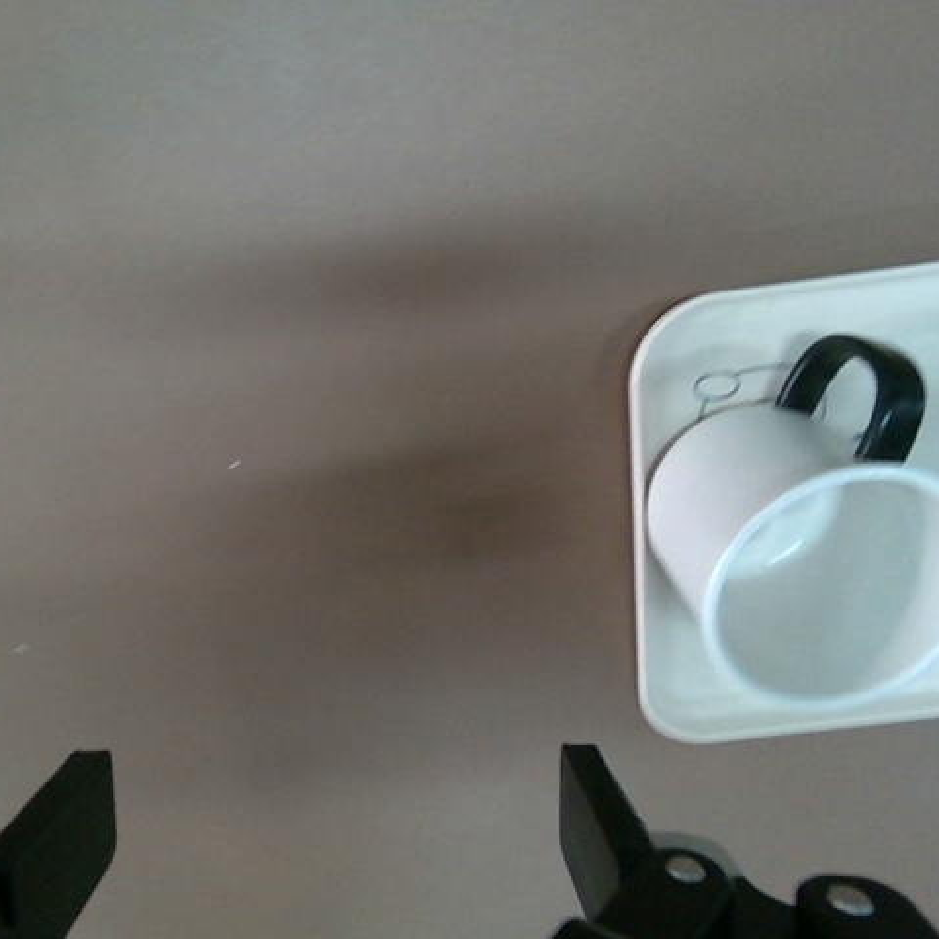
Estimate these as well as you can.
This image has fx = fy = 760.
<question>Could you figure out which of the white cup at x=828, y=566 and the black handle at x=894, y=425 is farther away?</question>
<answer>The white cup</answer>
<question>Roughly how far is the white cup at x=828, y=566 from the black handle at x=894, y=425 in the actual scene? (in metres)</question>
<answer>0.11 metres</answer>
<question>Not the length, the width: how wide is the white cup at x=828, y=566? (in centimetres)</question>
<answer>9 centimetres</answer>
